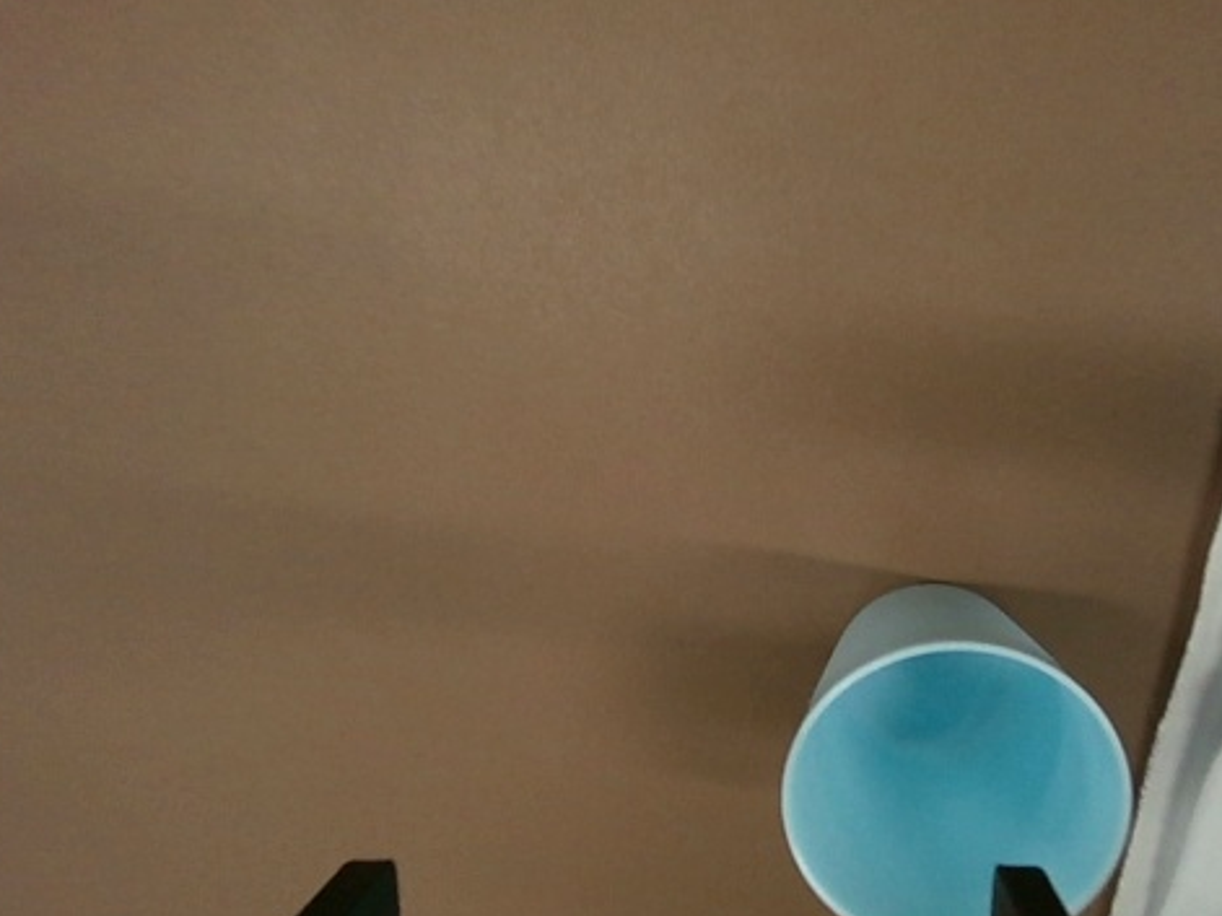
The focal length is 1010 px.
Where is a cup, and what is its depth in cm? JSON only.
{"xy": [948, 759], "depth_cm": 30.0}
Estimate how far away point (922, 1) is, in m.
0.258
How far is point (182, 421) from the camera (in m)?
0.302
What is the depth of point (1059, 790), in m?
0.255
